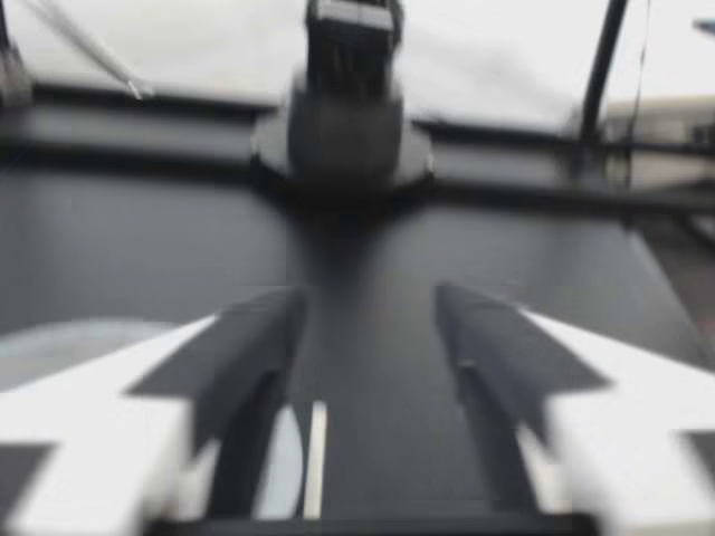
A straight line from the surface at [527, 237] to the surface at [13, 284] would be 46 centimetres long.
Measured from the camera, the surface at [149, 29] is 89 centimetres away.
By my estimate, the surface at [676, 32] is 131 centimetres from the camera.
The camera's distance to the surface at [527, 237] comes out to 71 centimetres.
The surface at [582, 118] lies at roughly 92 centimetres from the camera.
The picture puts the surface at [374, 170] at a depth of 72 centimetres.
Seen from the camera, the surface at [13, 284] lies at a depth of 56 centimetres.
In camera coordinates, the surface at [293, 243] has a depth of 65 centimetres.
